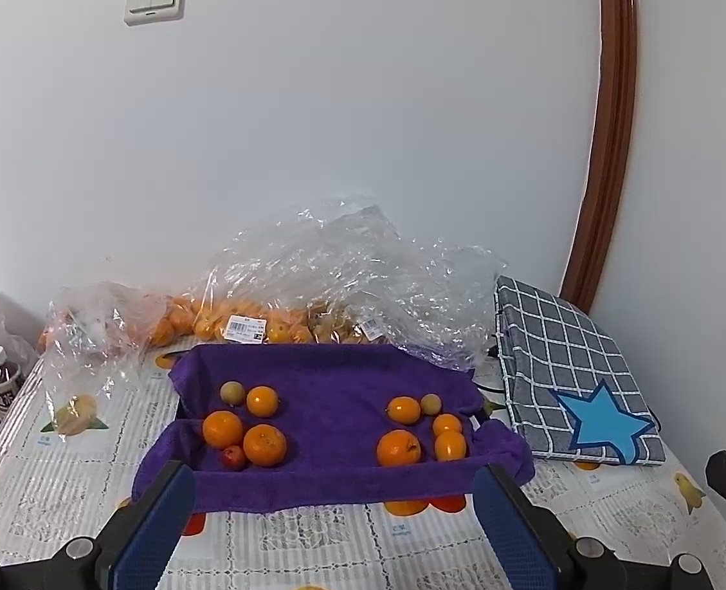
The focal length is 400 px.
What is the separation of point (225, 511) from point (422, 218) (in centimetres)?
53.4

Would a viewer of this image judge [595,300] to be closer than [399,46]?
No

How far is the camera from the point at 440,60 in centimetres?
55.7

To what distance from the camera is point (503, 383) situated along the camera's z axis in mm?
495

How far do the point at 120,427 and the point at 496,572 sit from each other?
1.334 ft

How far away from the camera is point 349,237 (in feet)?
1.964

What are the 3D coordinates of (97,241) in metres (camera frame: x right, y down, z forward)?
(-0.424, -0.104, 0.535)

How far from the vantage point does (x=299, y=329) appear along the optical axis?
54.6cm

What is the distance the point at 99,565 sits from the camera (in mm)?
50

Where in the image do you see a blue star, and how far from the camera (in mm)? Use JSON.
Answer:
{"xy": [608, 421], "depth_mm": 435}

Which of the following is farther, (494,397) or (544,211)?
(544,211)

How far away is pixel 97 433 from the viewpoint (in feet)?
1.109

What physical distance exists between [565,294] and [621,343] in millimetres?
167

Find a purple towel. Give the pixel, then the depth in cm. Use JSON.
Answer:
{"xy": [335, 389], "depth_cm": 46.6}

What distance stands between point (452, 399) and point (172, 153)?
0.524 m

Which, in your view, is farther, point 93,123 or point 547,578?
point 93,123

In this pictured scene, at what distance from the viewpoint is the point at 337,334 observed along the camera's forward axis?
53.8 cm

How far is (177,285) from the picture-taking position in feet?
1.966

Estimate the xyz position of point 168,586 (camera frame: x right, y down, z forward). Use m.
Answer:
(-0.147, 0.216, 0.212)

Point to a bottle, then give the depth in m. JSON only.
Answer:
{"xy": [4, 379], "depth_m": 0.375}
